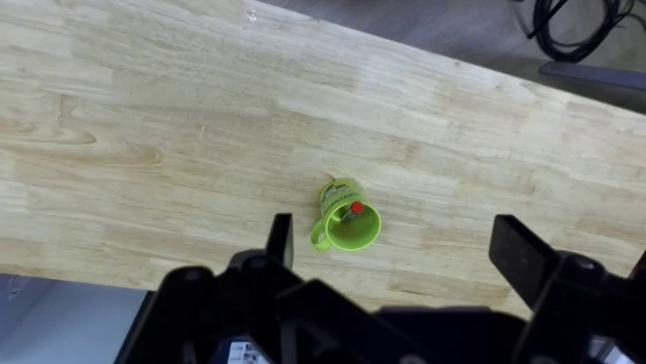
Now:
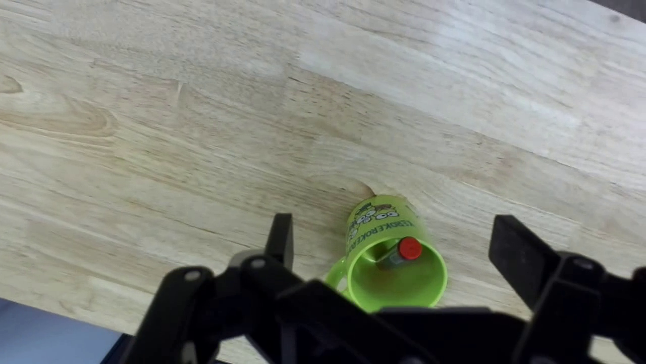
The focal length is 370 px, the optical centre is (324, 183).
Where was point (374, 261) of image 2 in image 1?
[339, 219]
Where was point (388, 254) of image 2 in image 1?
[347, 213]
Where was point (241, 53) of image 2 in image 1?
[241, 103]
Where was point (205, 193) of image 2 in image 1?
[225, 192]
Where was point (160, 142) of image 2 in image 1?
[193, 163]
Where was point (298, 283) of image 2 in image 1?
on the gripper
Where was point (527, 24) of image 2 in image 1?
[410, 70]
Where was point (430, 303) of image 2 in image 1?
[371, 240]
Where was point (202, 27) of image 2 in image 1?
[215, 90]
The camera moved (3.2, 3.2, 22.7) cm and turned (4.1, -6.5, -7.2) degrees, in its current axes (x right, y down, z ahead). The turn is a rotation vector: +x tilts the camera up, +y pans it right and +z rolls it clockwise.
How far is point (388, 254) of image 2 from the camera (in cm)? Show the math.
In image 1: (347, 213)
Lens distortion: small
Without the rotation = (347, 213) rotated by (-4.1, 6.5, 7.2) degrees = (384, 246)
Shift in y = 246 − 254 = -8 px, too small to triangulate
Depth ≈ 33.4 cm
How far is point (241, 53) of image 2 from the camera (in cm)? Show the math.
In image 1: (241, 103)
Lens distortion: small
Without the rotation = (241, 103) rotated by (-4.1, 6.5, 7.2) degrees = (294, 125)
Shift in y = 125 − 53 = 72 px
Pixels from centre = 125 − 183 = -58 px
Depth = (focal length × move down − pixels from centre × move ahead) / shift = (370 × 3.2 − (-58) × 22.7) / 72 = (1184 − (-1316.6)) / 72 = 2500.6 / 72 = 34.7 cm
